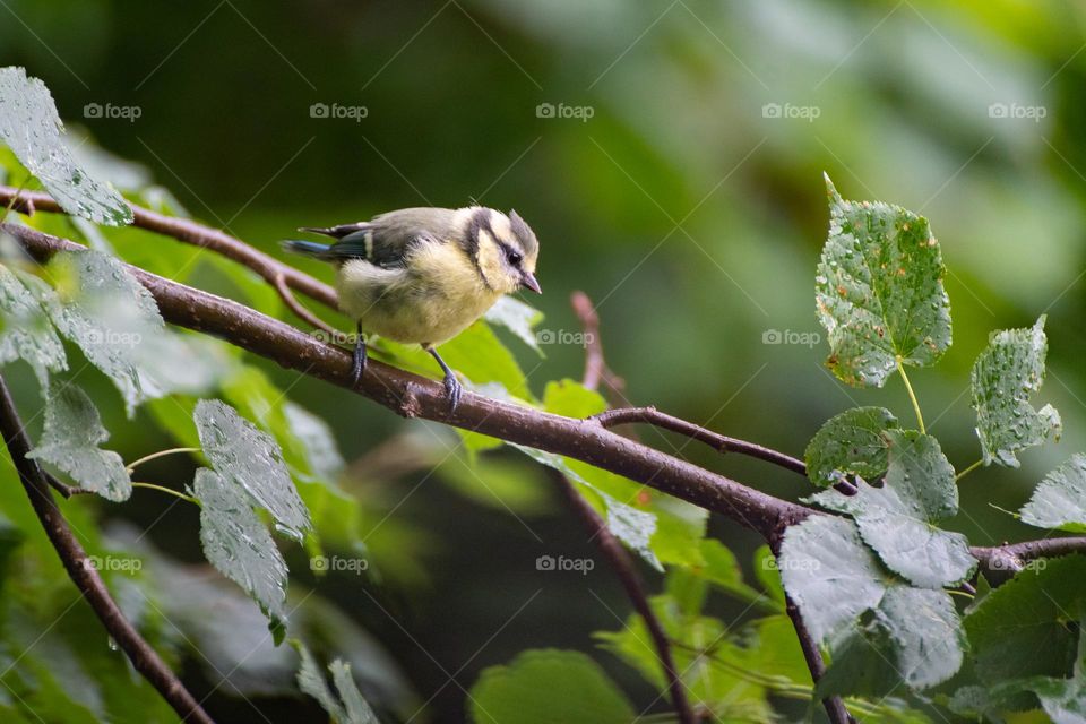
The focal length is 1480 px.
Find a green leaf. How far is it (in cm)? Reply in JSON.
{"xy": [880, 290], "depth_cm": 60.6}
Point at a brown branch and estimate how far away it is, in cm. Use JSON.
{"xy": [698, 434], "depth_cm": 63.3}
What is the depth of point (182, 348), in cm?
85.5
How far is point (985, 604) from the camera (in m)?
0.580
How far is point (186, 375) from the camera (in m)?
0.839
